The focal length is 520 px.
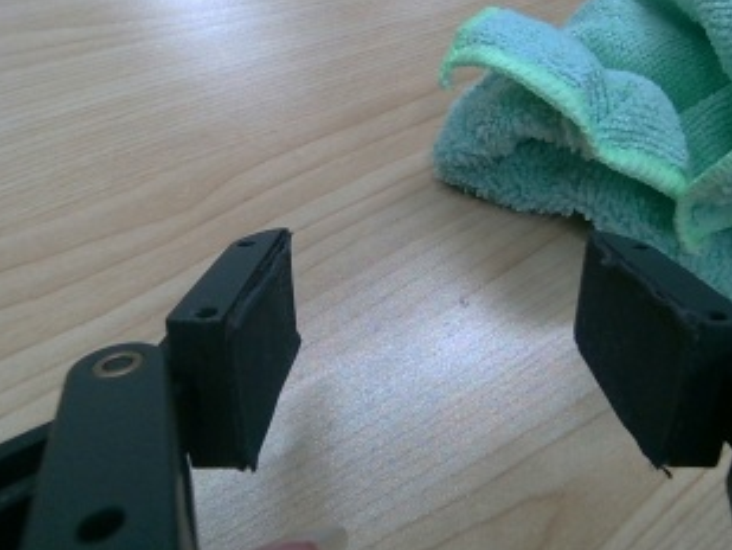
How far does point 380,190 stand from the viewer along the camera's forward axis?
166 mm

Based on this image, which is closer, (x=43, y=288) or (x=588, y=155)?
(x=588, y=155)

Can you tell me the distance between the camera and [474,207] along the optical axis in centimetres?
16.3

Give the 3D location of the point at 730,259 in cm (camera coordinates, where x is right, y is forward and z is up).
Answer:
(10.5, 14.0, 0.4)

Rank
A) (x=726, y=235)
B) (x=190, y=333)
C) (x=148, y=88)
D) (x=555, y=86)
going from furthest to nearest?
(x=148, y=88), (x=726, y=235), (x=555, y=86), (x=190, y=333)

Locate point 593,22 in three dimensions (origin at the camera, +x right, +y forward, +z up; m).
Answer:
(0.069, 0.151, 0.077)

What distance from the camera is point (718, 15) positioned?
12.7cm

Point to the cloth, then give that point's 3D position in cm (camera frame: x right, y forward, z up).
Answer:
(709, 143), at (9.6, 13.6, 3.7)

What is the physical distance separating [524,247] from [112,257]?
12.2 centimetres

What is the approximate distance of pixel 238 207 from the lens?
16.3cm

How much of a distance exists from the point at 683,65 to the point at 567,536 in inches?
5.22

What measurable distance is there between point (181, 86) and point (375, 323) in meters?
0.119

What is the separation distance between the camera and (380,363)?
0.446 feet

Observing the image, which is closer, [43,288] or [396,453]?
[396,453]

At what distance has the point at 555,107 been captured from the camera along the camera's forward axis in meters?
0.121

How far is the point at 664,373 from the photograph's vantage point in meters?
0.070

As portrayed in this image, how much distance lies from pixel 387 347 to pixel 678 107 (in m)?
0.110

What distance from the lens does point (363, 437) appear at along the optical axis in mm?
126
